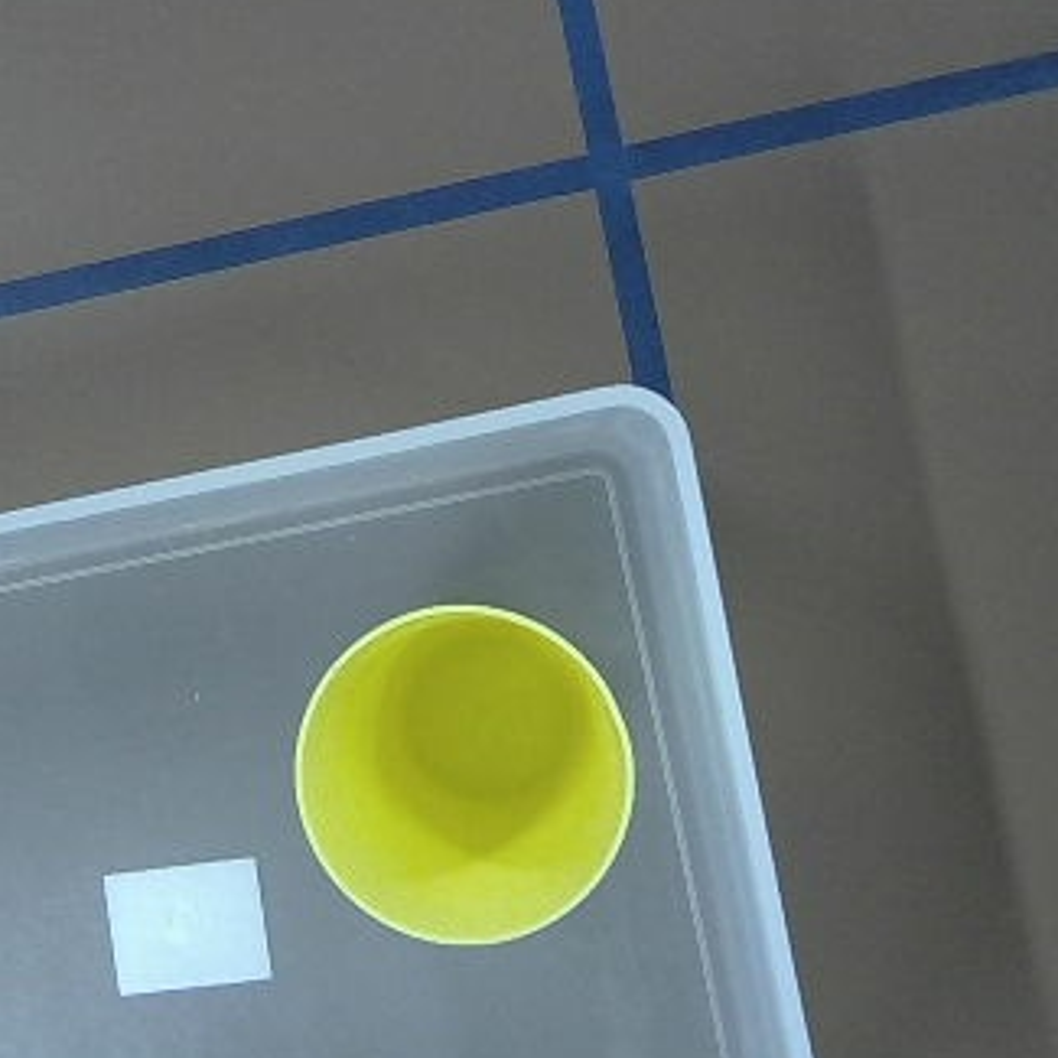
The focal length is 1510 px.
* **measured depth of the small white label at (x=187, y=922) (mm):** 431
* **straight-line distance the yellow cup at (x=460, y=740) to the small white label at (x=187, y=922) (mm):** 95
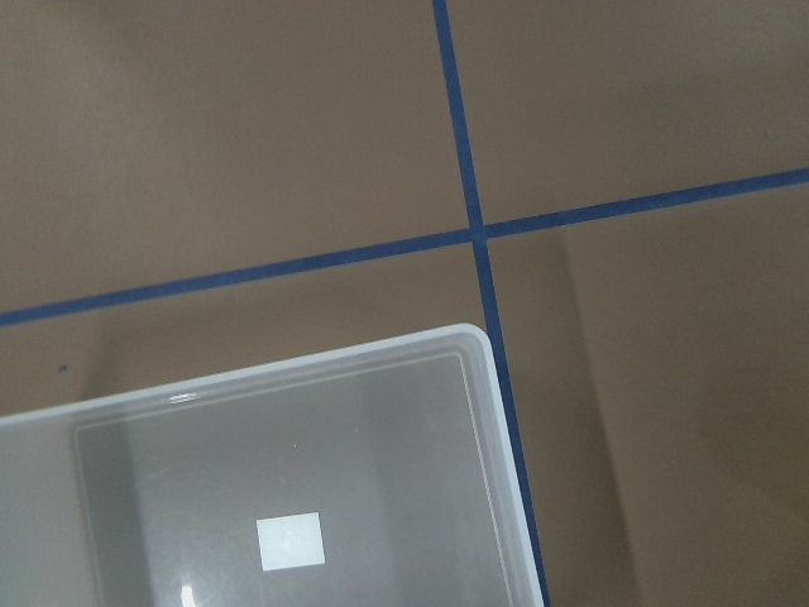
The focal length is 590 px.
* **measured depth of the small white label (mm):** 408
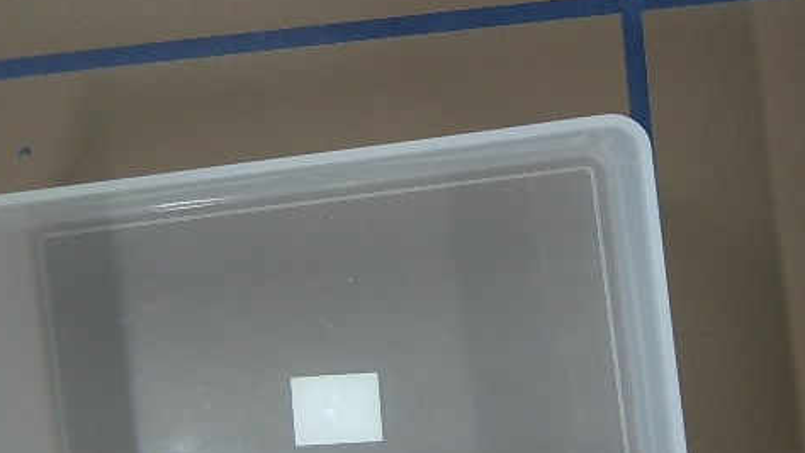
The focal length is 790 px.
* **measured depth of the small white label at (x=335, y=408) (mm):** 394
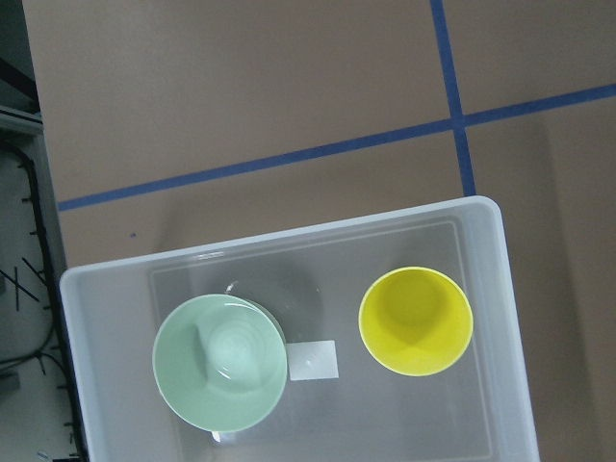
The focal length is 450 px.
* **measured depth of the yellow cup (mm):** 385
